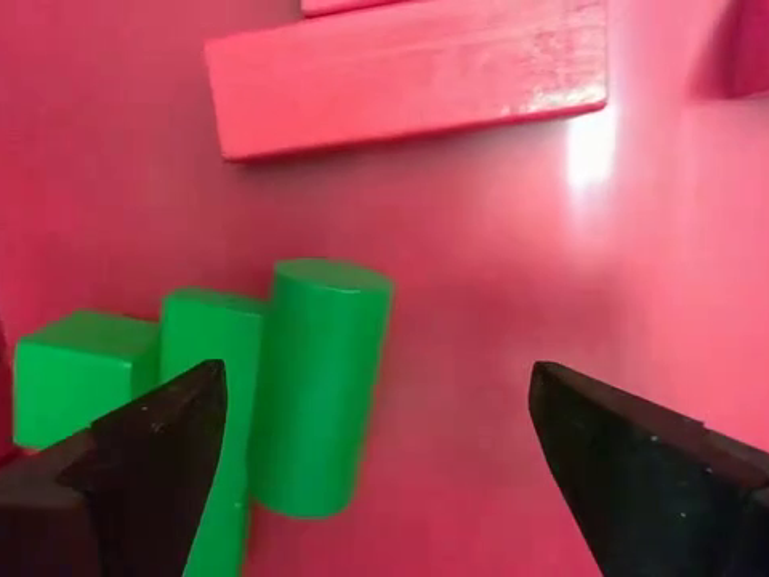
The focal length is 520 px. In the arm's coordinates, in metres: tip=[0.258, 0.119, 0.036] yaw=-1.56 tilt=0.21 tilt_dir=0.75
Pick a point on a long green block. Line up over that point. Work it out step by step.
Long green block: at (326, 321)
Going straight down, the gripper lands at: (384, 363)
Offset right in the image ≈ -0.013 m
Offset up in the image ≈ 0.012 m
Image right, in the arm's axes = (cos(yaw), sin(yaw)) = (cos(-1.56), sin(-1.56)) = (0.011, -1.000)
Image up, in the arm's axes = (-sin(yaw), cos(yaw)) = (1.000, 0.011)
Move = offset right * image right + offset up * image up = -0.013 * (0.011, -1.000) + 0.012 * (1.000, 0.011) = (0.012, 0.013) m
Target = tip + move = (0.258, 0.119) + (0.012, 0.013) = (0.270, 0.132) m
Distance to move = sqrt(0.012^2 + 0.013^2) = 0.018 m
Lined up before the move (within 0.02 m)? 0.018 < 0.02, so yes
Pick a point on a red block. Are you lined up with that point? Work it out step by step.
Red block: at (412, 69)
Going straight down, the gripper lands at: (384, 363)
Offset right in the image ≈ 0.005 m
Offset up in the image ≈ 0.069 m
Image right, in the arm's axes = (cos(yaw), sin(yaw)) = (cos(-1.56), sin(-1.56)) = (0.011, -1.000)
Image up, in the arm's axes = (-sin(yaw), cos(yaw)) = (1.000, 0.011)
Move = offset right * image right + offset up * image up = 0.005 * (0.011, -1.000) + 0.069 * (1.000, 0.011) = (0.069, -0.004) m
Target = tip + move = (0.258, 0.119) + (0.069, -0.004) = (0.327, 0.115) m
Distance to move = sqrt(0.069^2 + (-0.004)^2) = 0.069 m
Lined up (within 0.02 m)? 0.069 >= 0.02, so no
